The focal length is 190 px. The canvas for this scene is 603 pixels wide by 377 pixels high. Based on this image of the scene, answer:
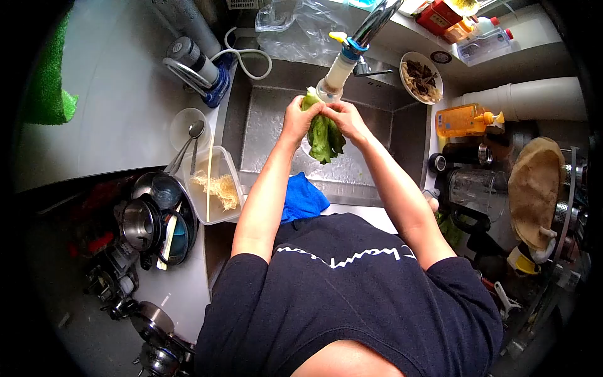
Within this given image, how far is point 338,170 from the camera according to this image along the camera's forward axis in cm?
72.5

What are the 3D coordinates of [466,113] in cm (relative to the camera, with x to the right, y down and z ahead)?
(45.6, -19.2, 39.1)

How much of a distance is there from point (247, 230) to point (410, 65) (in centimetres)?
64.0

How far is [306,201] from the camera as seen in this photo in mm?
484

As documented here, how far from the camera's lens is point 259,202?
1.082 feet

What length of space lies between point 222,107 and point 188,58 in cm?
19.9

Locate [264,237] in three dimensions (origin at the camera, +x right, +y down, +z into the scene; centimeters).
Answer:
(-7.5, 9.5, 31.3)

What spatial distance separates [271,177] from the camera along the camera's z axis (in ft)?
1.137

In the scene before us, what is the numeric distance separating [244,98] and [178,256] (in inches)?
21.83

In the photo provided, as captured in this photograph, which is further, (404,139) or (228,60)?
(404,139)

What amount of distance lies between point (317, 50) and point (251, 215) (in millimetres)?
417

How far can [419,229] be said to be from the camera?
28.6 centimetres

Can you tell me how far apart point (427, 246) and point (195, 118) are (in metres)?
0.576

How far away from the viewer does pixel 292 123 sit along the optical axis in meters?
0.366

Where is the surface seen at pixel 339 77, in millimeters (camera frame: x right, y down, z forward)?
(45, -149, 250)

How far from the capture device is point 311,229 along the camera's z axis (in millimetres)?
377

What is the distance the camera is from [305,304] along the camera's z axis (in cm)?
17.2

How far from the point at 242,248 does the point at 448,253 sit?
1.051 ft

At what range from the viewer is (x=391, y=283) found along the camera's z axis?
0.185m
